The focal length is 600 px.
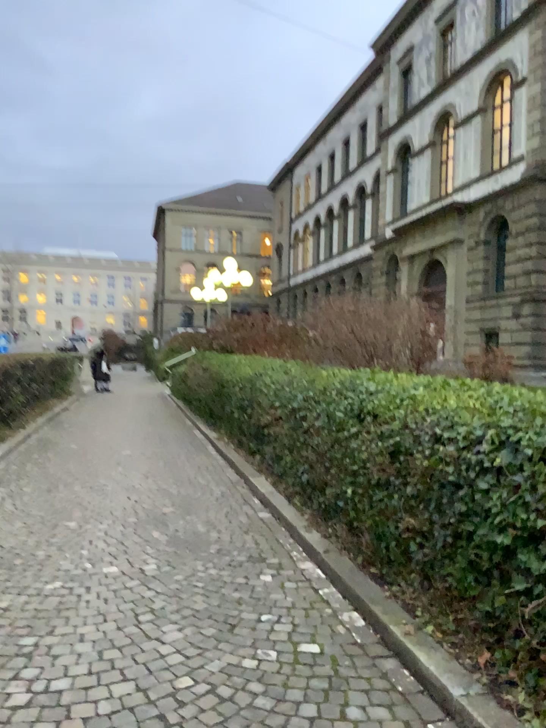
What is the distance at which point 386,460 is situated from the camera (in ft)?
12.9

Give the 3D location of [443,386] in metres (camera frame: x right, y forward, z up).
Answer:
(1.18, 4.13, -0.21)

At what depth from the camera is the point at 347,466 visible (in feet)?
14.8

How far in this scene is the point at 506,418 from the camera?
306cm

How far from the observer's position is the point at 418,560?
3.38m

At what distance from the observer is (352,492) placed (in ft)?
14.4

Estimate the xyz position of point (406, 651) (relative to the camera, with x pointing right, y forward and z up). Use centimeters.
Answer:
(64, 285, -140)

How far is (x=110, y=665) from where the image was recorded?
2748mm

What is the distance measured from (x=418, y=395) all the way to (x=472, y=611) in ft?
4.98

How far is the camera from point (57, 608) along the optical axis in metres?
3.35

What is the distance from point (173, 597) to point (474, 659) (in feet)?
5.51

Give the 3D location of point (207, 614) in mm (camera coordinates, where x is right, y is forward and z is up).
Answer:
(-348, 3260, -1398)

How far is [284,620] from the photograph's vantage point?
3.21m

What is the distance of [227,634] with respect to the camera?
9.96ft

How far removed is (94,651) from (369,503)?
1974mm

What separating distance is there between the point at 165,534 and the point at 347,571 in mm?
1559
